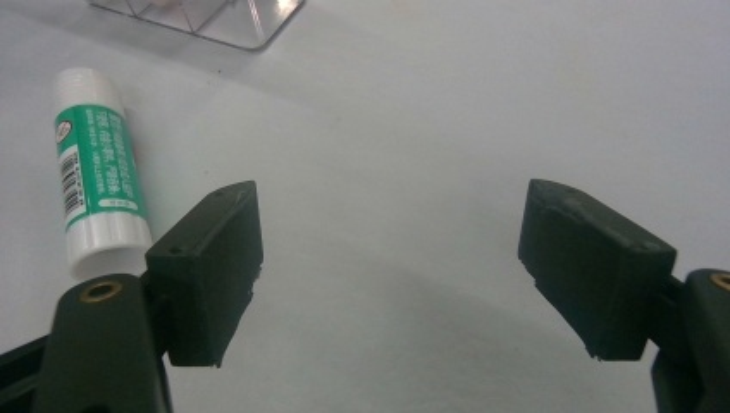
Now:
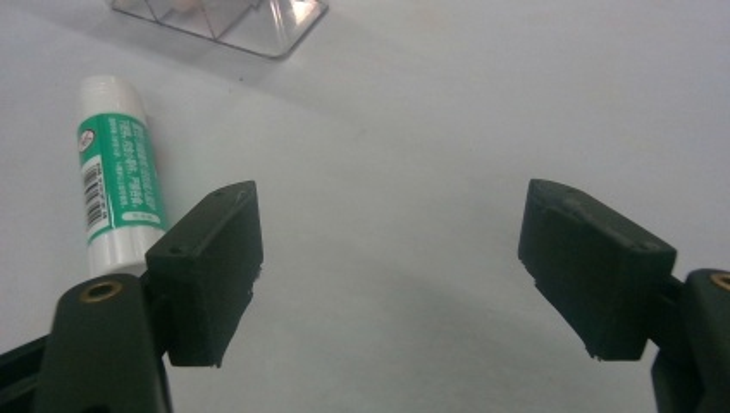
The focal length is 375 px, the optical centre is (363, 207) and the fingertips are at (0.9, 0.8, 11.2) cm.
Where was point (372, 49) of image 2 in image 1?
[349, 40]
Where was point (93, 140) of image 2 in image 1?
[70, 130]
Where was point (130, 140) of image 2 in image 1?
[107, 131]
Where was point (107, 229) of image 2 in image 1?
[84, 215]
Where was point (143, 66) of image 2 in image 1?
[122, 59]
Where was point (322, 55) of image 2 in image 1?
[299, 47]
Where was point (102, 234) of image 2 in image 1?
[79, 220]
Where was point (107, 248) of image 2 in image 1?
[84, 233]
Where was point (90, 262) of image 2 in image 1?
[68, 247]
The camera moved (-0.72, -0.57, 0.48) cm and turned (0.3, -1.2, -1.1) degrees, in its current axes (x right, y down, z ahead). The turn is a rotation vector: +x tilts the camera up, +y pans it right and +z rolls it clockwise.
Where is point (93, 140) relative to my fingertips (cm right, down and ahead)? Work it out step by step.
In image 1: (70, 130)
Lens distortion: small
Without the rotation = (70, 130) rotated by (-0.3, 1.2, 1.1) degrees = (84, 128)
Disparity in y = 128 - 140 = -12 px
Pixels from centre = 128 - 207 = -79 px
Depth = (focal length * move down - pixels from centre * move ahead) / disparity = (375 * (-0.57) - (-79) * 0.48) / (-12) = (-213.75 - (-37.92)) / (-12) = -175.83 / (-12) = 14.7 cm
Right of the camera = (x - centre x) * depth / focal length = (93 - 363) * 14.7 / 375 = -10.6 cm
Down from the camera = (y - centre y) * depth / focal length = (140 - 207) * 14.7 / 375 = -2.6 cm
Offset = (right, down, depth) - fingertips = (-10.6, -2.6, 14.7) - (0.9, 0.8, 11.2) = (-11.5, -3.4, 3.5) cm
Is that point where the fingertips would close? no
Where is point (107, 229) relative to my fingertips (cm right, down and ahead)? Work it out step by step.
In image 1: (84, 215)
Lens distortion: small
Without the rotation = (84, 215) rotated by (-0.3, 1.2, 1.1) degrees = (96, 212)
Disparity in y = 212 - 229 = -17 px
Pixels from centre = 212 - 207 = 5 px
Depth = (focal length * move down - pixels from centre * move ahead) / disparity = (375 * (-0.57) - 5 * 0.48) / (-17) = (-213.75 - 2.4) / (-17) = -216.15 / (-17) = 12.7 cm
Right of the camera = (x - centre x) * depth / focal length = (107 - 363) * 12.7 / 375 = -8.7 cm
Down from the camera = (y - centre y) * depth / focal length = (229 - 207) * 12.7 / 375 = 0.7 cm
Offset = (right, down, depth) - fingertips = (-8.7, 0.7, 12.7) - (0.9, 0.8, 11.2) = (-9.6, -0.1, 1.5) cm
Is that point where the fingertips would close? no
